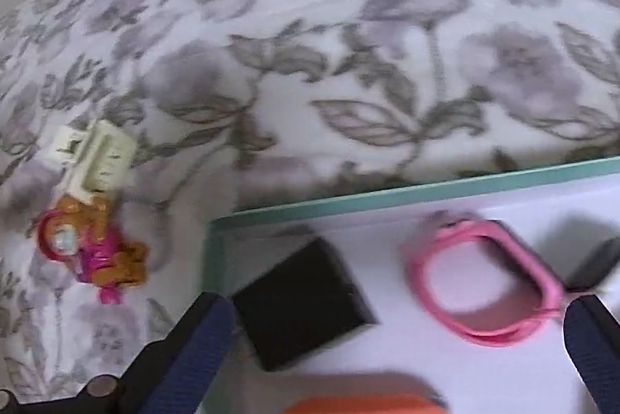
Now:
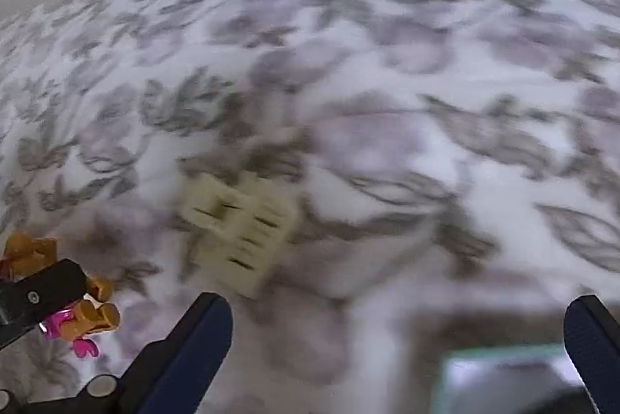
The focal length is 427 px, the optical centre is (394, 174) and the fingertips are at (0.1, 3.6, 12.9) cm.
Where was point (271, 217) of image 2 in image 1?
[114, 151]
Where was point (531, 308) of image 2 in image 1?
[298, 184]
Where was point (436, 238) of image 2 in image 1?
[227, 142]
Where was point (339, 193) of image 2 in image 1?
[165, 123]
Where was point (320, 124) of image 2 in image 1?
[151, 74]
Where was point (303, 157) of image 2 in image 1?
[141, 102]
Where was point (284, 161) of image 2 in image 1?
[128, 108]
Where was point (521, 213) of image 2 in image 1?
[297, 110]
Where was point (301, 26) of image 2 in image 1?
[150, 4]
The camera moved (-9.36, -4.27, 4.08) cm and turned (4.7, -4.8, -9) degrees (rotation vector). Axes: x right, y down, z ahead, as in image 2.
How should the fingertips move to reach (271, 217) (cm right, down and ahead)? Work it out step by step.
Same point in image 1: (114, 151)
Lens distortion: too large to triangulate
Depth ≈ 21.7 cm
Right of the camera ≈ -6.5 cm
Down from the camera ≈ 2.2 cm
Offset = (right, down, depth) − fingertips = (-6.5, 2.2, 21.7) − (0.1, 3.6, 12.9) = (-6.6, -1.4, 8.8) cm
Would closing now pinch that exact spot? no
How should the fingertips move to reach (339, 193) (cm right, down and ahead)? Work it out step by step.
Same point in image 1: (165, 123)
Lens distortion: too large to triangulate
Depth ≈ 22.0 cm
Right of the camera = (x − centre x) × depth ÷ focal length = (339 − 394) × 22.0 ÷ 427 = -2.8 cm
Down from the camera = (y − centre y) × depth ÷ focal length = (193 − 174) × 22.0 ÷ 427 = 1.0 cm
Offset = (right, down, depth) − fingertips = (-2.8, 1.0, 22.0) − (0.1, 3.6, 12.9) = (-2.9, -2.6, 9.1) cm
Would closing now pinch that exact spot? no
